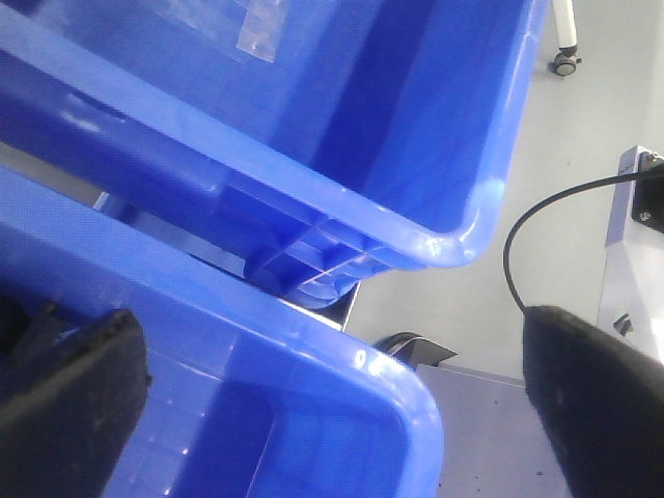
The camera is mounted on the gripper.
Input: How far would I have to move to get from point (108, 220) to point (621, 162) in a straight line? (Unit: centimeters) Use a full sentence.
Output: The distance separating point (108, 220) and point (621, 162) is roughly 52.6 centimeters.
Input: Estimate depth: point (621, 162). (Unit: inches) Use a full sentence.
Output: Looking through the camera, point (621, 162) is about 21.0 inches away.
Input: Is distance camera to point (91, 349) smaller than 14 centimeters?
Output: yes
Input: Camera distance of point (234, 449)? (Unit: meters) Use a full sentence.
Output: The distance from the camera to point (234, 449) is 0.307 meters.
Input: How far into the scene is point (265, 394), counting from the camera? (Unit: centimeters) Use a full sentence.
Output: The estimated depth of point (265, 394) from the camera is 30.1 centimeters.
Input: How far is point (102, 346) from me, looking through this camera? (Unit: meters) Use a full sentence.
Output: The camera is separated from point (102, 346) by 0.096 meters.
